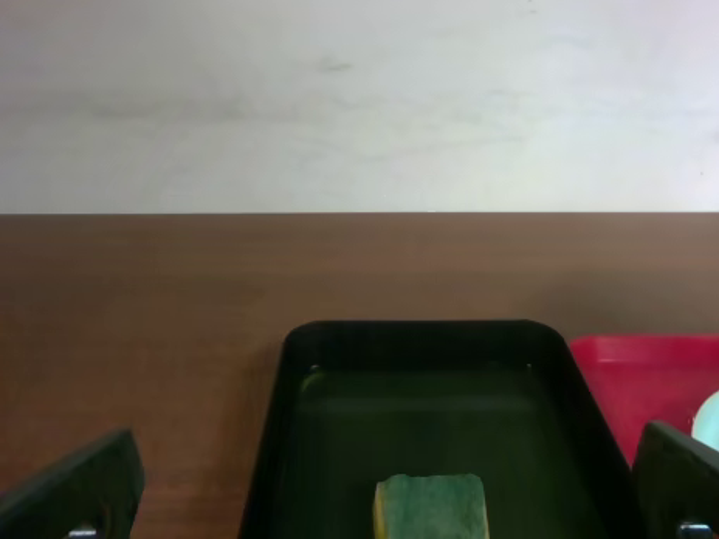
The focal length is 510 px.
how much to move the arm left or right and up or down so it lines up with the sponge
right: 2 cm, down: 13 cm
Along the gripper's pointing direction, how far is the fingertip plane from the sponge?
9 cm
